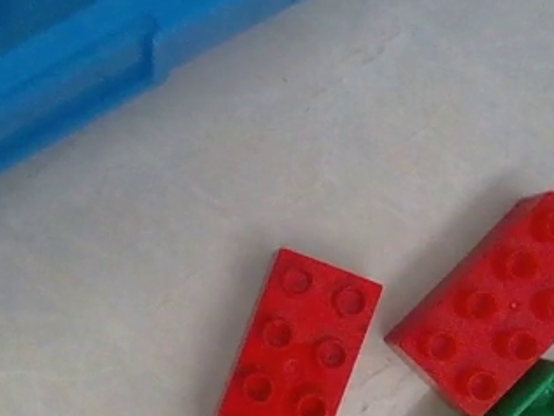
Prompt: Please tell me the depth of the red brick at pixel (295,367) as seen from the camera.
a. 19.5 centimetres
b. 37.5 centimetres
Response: a

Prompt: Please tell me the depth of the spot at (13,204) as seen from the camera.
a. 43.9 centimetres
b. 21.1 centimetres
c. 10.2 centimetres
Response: b

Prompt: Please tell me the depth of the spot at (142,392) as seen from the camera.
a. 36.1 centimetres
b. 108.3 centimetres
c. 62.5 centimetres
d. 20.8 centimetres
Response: d

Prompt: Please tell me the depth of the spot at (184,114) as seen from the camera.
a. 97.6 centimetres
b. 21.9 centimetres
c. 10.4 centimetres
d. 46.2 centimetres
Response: b

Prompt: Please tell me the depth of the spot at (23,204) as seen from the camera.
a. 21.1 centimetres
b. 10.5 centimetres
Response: a

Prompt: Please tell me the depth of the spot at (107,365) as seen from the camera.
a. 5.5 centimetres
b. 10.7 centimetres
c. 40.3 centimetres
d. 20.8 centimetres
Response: d

